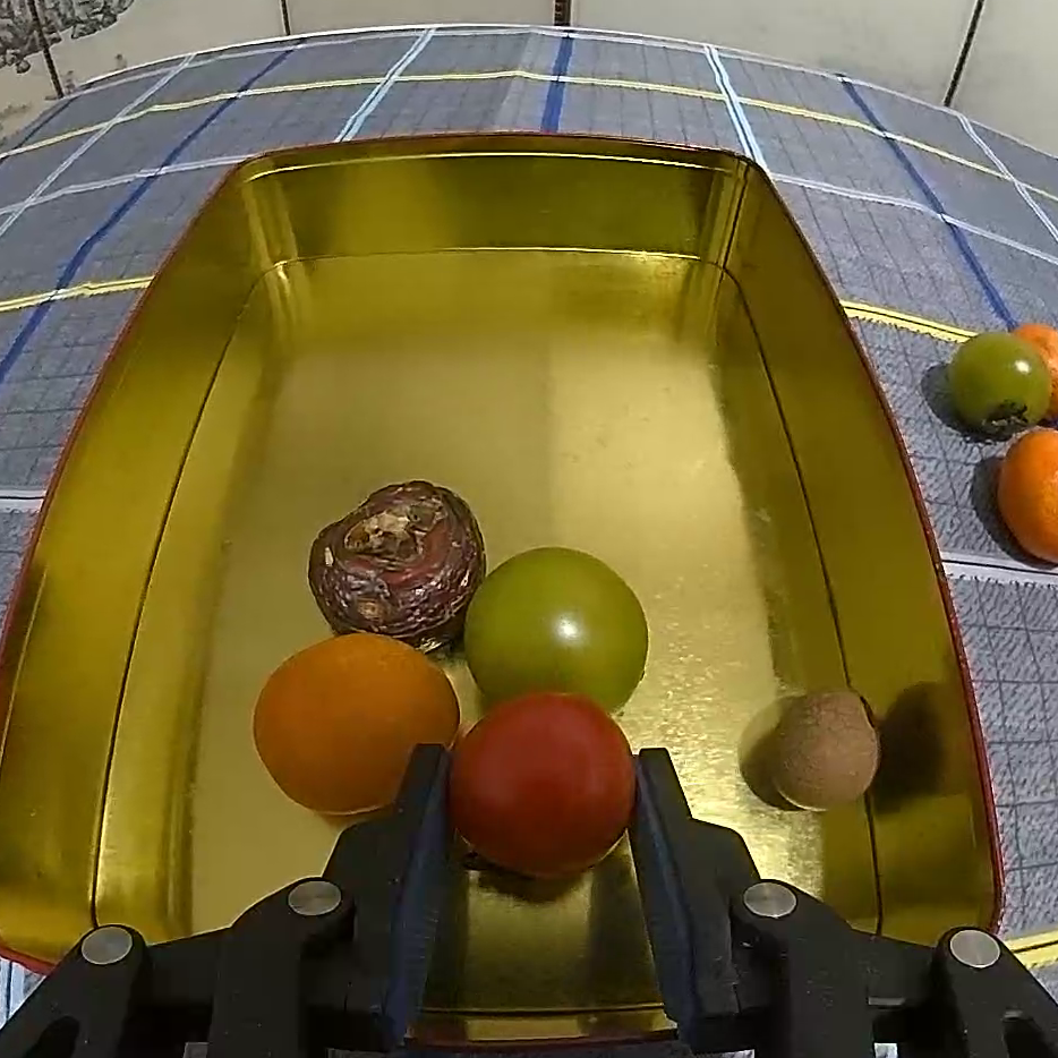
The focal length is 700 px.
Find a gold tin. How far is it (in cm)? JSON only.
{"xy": [487, 202], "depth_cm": 21.0}
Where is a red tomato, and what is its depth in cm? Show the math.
Pixel: (539, 782)
Opposite edges: (450, 786), (633, 786)
Apparent size = 633 − 450 = 183 px
Real size ≈ 2.8 cm
Distance = focal length × real size / apparent size = 700 × 2.8 / 183 = 10.7 cm
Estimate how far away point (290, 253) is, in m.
0.217
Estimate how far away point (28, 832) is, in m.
0.100
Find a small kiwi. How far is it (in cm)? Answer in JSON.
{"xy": [821, 748], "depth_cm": 12.3}
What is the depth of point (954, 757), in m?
0.103
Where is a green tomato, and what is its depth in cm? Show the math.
Pixel: (557, 629)
Opposite edges: (465, 629), (648, 631)
Apparent size = √((648 − 465)² + (631 − 629)²) = 183 px
Real size ≈ 3.5 cm
Distance = focal length × real size / apparent size = 700 × 3.5 / 183 = 13.4 cm
